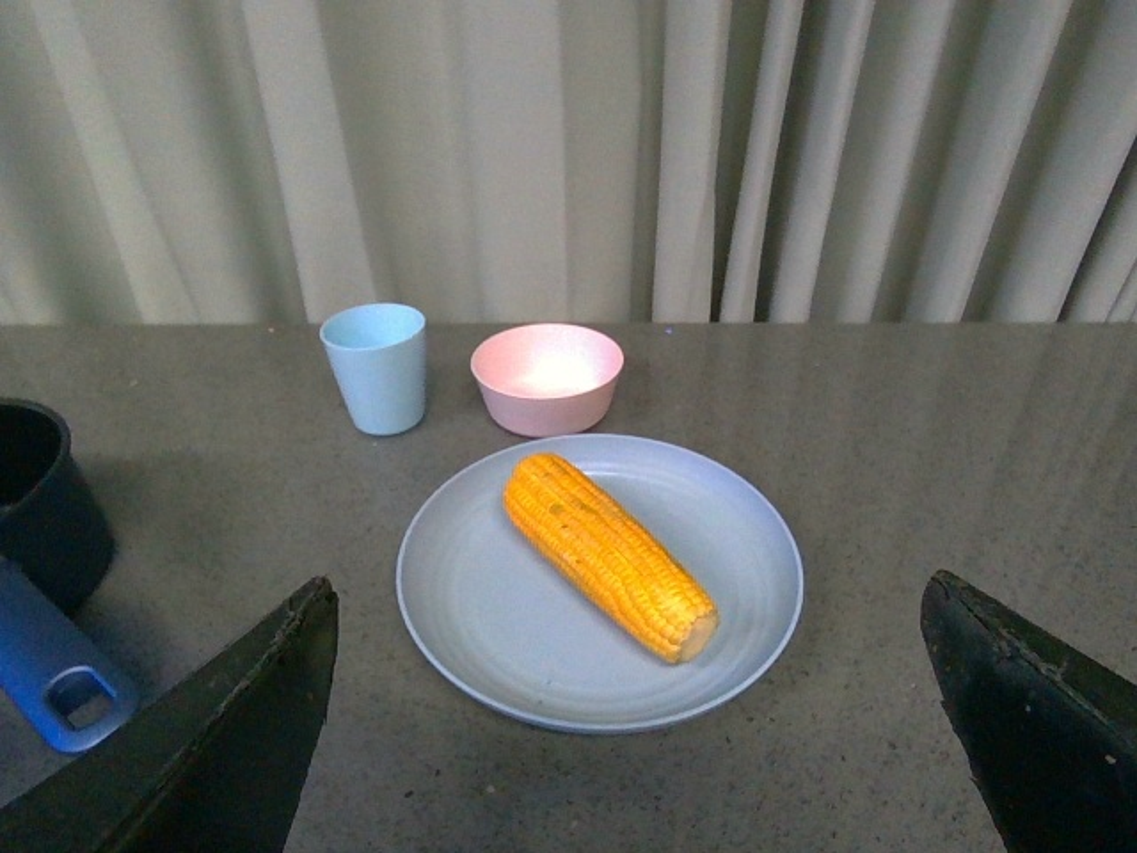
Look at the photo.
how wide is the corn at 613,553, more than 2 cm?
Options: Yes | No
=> Yes
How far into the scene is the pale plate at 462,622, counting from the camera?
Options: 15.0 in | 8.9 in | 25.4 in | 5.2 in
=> 15.0 in
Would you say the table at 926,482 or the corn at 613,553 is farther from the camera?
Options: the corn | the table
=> the table
